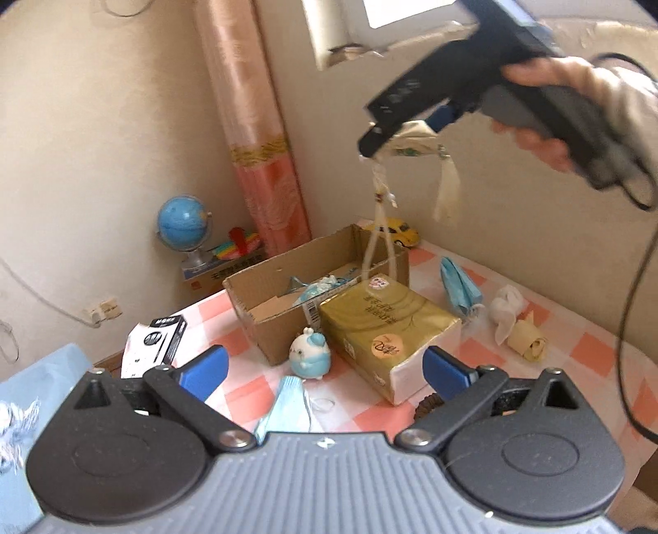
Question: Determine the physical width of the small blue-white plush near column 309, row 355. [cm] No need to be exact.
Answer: 4 centimeters.

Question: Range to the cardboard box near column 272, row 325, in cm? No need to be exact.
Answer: 33 centimeters.

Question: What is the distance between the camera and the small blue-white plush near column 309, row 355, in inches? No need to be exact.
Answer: 12 inches.

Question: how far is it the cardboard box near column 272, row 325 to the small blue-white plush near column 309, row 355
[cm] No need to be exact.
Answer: 5 centimeters.

